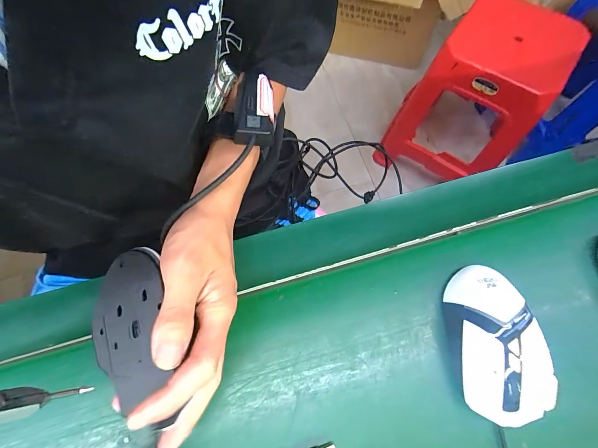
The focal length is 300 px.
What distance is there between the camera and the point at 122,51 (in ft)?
0.59

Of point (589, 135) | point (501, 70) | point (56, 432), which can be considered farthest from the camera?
point (589, 135)

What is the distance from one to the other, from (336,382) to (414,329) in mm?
82

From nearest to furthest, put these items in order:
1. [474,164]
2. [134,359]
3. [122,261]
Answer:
1. [134,359]
2. [122,261]
3. [474,164]

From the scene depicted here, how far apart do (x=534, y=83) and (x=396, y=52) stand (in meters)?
0.90

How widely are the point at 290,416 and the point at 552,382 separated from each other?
199 millimetres

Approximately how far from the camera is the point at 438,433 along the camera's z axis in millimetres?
244

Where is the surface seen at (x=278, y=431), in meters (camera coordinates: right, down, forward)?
(-0.017, 0.167, 0.242)

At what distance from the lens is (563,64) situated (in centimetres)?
73.7

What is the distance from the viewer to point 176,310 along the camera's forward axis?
180 millimetres

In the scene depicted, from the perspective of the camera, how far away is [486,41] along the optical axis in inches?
31.61

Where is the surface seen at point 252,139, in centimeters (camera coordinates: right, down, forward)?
(-3.8, -6.9, 24.6)

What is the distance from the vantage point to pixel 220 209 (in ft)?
0.78

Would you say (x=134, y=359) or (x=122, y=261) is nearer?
(x=134, y=359)

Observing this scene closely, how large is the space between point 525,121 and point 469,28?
11.76 inches

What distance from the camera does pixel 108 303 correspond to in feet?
0.72

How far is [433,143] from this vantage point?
128.4 cm

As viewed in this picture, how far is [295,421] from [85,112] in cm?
27.6

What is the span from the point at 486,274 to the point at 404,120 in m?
0.85

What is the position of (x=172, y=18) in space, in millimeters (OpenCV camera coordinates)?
(-75, -121, 179)

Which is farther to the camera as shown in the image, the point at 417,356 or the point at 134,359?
the point at 417,356

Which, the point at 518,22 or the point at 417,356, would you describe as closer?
the point at 417,356

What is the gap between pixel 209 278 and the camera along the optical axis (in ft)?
0.67
